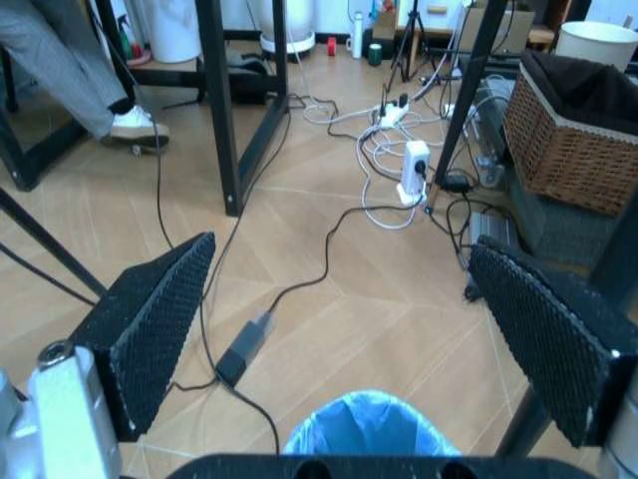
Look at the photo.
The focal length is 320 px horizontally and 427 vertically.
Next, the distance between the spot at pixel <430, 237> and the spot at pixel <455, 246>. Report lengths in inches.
3.2 in.
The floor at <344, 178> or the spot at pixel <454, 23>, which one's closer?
The floor at <344, 178>.
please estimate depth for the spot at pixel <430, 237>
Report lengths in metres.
1.101 m.
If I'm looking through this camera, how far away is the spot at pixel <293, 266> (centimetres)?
101.0 cm.
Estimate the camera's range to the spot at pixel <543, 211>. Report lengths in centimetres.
100.8 cm.
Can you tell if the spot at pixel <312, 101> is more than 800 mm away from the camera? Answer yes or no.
Yes.
